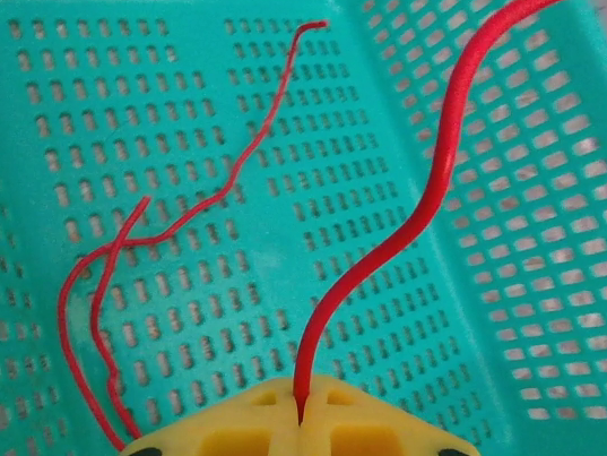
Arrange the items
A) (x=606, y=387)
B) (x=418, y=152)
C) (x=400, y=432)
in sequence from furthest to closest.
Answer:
(x=418, y=152) → (x=606, y=387) → (x=400, y=432)

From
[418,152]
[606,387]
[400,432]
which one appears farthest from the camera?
[418,152]

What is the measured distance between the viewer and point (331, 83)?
0.820 feet

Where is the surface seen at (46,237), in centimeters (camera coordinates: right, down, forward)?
(-9.5, 0.3, 16.1)

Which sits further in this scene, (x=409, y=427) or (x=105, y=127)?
(x=105, y=127)

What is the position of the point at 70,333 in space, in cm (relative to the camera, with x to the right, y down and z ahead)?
(-8.4, 3.8, 15.6)

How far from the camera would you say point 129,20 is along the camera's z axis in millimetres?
204

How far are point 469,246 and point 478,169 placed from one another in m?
0.04

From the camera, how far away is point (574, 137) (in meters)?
0.20

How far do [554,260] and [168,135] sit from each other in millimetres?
187

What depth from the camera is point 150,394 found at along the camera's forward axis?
0.16m

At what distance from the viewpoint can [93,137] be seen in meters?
0.18

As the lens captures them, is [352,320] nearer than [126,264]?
No

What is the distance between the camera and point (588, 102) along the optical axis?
190 mm

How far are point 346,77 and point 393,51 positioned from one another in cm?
3.0

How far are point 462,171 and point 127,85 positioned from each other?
171 mm

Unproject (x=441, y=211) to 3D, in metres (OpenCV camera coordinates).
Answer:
(0.076, -0.009, 0.248)

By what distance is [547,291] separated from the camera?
214 millimetres

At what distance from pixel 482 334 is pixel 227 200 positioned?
0.15m

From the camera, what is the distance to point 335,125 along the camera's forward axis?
0.24 metres

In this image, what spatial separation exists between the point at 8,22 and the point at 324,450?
0.21m

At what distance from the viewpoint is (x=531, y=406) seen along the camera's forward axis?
0.23 meters
